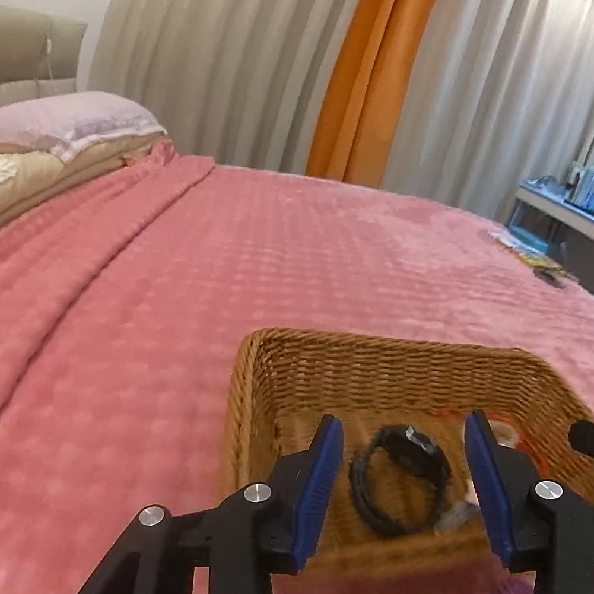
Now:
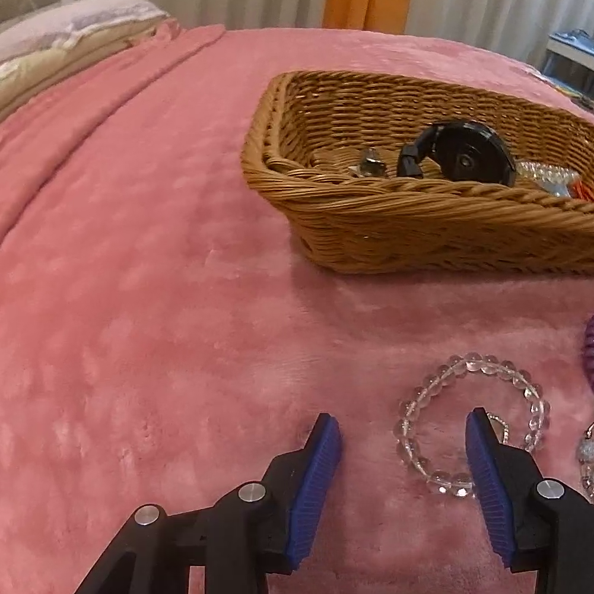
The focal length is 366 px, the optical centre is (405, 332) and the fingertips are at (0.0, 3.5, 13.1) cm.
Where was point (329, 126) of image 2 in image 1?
[294, 385]
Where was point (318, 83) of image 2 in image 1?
[284, 344]
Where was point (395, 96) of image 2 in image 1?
[355, 359]
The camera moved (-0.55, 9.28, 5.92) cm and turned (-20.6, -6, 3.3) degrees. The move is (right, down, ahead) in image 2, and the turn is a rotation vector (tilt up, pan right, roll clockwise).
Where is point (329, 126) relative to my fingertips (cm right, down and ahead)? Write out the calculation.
Same point in image 1: (294, 385)
Lens distortion: too large to triangulate
Estimated depth ≈ 23.3 cm
Right of the camera ≈ -5.5 cm
Down from the camera ≈ -15.1 cm
From the fingertips = (right, down, depth) - fingertips = (-5.5, -15.1, 23.3) - (0.0, 3.5, 13.1) = (-5.5, -18.6, 10.2) cm
Between the fingers? no
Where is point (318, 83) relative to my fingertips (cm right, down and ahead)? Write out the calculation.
Same point in image 1: (284, 344)
Lens distortion: too large to triangulate
Estimated depth ≈ 21.3 cm
Right of the camera ≈ -6.2 cm
Down from the camera ≈ -17.9 cm
From the fingertips = (right, down, depth) - fingertips = (-6.2, -17.9, 21.3) - (0.0, 3.5, 13.1) = (-6.2, -21.4, 8.2) cm
Between the fingers? no
